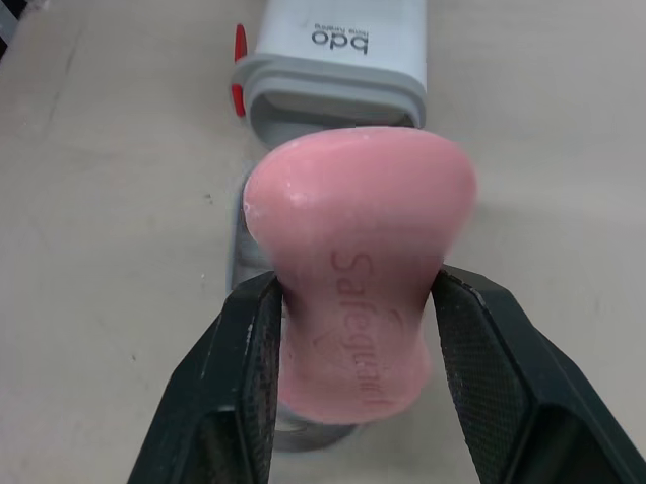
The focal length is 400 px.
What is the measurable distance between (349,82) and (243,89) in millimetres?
39

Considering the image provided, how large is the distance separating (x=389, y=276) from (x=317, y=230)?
1.9cm

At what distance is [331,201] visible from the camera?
0.081 m

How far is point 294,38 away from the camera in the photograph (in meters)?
0.139

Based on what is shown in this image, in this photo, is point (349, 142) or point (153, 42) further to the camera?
point (153, 42)

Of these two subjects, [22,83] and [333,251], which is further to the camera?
[22,83]

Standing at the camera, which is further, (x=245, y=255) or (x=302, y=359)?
(x=245, y=255)

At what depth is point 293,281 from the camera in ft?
0.301

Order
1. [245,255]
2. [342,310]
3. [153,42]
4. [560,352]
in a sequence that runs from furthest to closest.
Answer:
[153,42], [245,255], [342,310], [560,352]

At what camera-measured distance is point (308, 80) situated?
0.449 ft

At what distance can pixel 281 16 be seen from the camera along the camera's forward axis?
5.66 inches

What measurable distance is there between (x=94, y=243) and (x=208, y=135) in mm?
61

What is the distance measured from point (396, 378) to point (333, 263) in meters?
0.038

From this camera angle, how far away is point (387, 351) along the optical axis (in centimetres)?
9.7

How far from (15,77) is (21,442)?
146 mm

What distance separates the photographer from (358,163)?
8.1cm

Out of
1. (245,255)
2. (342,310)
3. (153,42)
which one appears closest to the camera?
(342,310)

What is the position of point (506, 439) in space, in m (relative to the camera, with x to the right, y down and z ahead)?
(0.029, 0.032, 0.064)

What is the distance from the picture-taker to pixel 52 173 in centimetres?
15.7

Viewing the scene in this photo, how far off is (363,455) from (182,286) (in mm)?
82

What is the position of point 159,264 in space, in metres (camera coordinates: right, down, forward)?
(-0.060, 0.008, 0.147)

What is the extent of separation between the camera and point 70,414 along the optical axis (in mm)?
128

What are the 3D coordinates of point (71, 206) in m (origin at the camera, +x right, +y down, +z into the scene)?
(-0.096, -0.014, 0.153)
